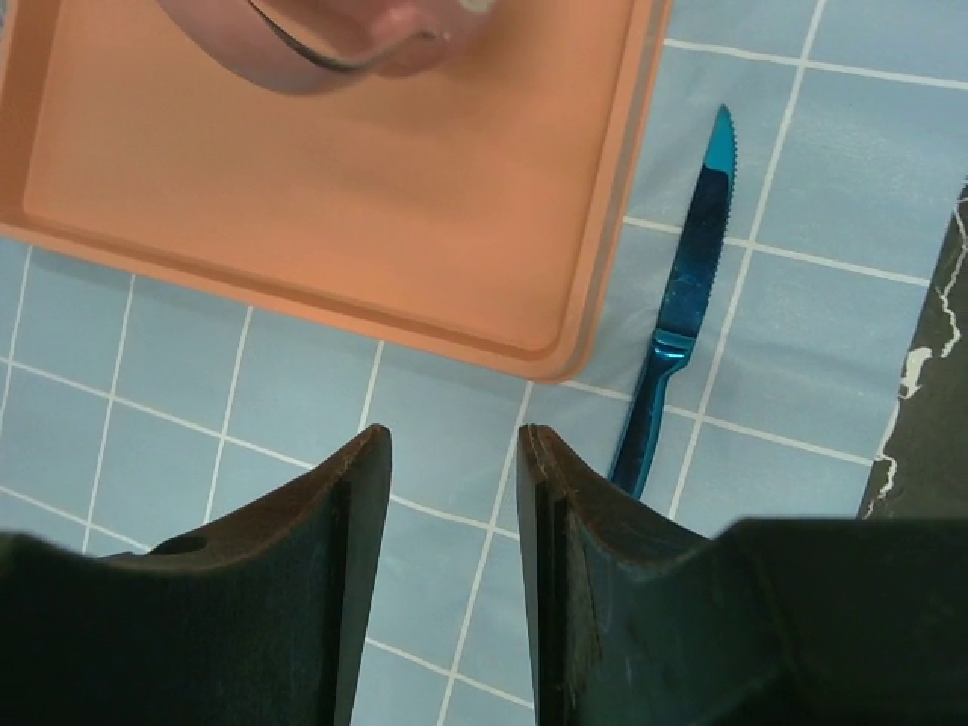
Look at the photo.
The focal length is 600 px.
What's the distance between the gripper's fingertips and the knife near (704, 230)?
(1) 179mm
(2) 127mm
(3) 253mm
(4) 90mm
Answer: (1) 179mm
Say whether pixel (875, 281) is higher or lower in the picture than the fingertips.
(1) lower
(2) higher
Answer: (2) higher
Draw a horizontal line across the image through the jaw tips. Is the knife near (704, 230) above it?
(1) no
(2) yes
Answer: (2) yes
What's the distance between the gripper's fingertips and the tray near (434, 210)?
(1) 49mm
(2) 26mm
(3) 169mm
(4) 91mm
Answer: (3) 169mm
